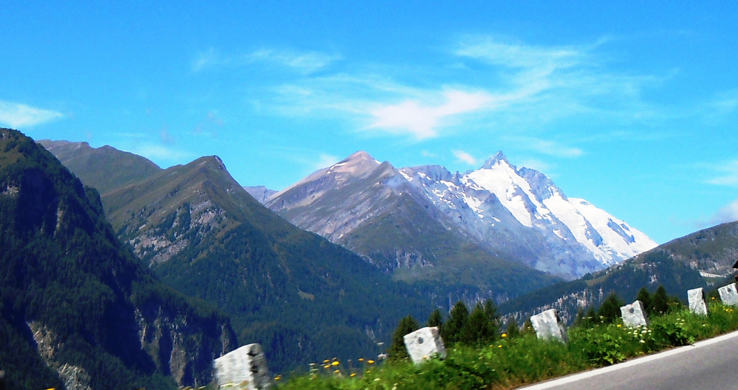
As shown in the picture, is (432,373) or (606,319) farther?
(606,319)

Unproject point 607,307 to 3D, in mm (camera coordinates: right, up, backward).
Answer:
(20600, -9731, -66279)

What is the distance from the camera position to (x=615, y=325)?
46.2 feet

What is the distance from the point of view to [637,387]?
9.53 m

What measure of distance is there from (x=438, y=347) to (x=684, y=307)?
31.4 feet

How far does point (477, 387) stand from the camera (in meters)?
9.83

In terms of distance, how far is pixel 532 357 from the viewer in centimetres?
1104

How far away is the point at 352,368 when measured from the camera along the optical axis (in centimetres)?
1023

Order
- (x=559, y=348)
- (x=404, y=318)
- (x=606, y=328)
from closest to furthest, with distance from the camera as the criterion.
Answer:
(x=559, y=348) → (x=606, y=328) → (x=404, y=318)

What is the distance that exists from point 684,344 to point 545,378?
4.36m

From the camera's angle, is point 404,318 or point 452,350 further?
point 404,318

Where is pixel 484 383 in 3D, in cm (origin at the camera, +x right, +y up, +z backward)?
(151, -245, -993)

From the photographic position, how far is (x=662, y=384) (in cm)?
962

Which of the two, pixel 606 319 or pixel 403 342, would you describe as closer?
pixel 403 342

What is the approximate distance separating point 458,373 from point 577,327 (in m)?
5.93

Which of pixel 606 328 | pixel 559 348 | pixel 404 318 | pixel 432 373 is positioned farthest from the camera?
pixel 404 318

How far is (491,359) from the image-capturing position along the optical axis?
34.3ft

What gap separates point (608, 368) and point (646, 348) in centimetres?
209

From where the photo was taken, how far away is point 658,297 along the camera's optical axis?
7326 centimetres

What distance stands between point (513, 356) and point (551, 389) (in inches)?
49.9

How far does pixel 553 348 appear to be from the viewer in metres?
11.7

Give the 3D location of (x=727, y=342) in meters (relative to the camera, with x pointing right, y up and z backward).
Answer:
(6.37, -2.63, -13.67)

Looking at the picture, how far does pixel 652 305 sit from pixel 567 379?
58408 millimetres
